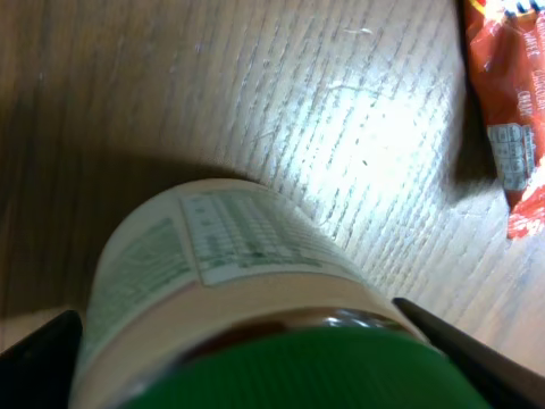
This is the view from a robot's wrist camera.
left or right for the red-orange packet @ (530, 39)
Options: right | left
right
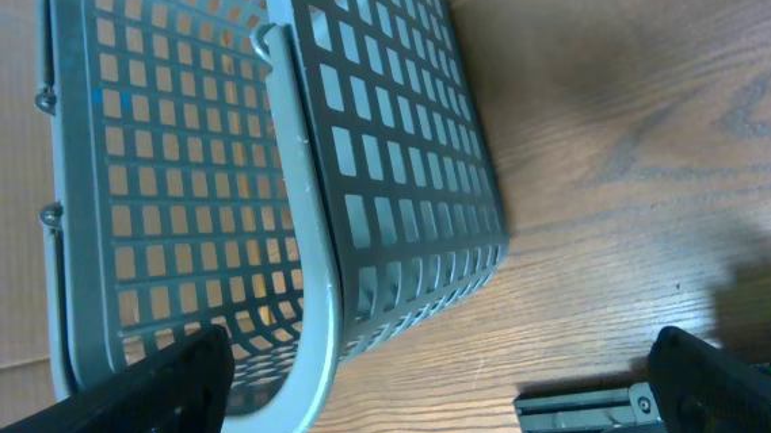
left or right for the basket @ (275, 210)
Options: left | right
left
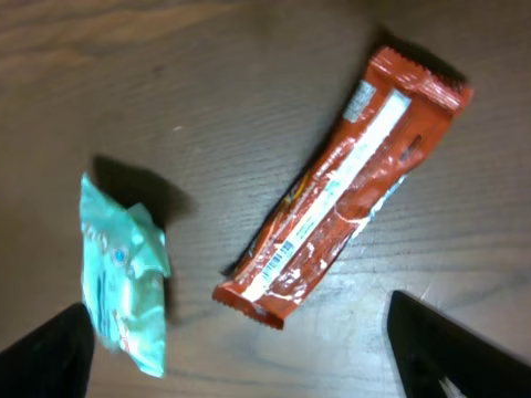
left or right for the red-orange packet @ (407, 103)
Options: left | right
right
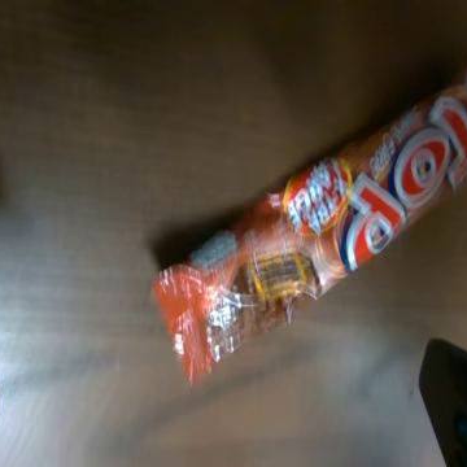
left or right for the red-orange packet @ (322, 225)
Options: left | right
right
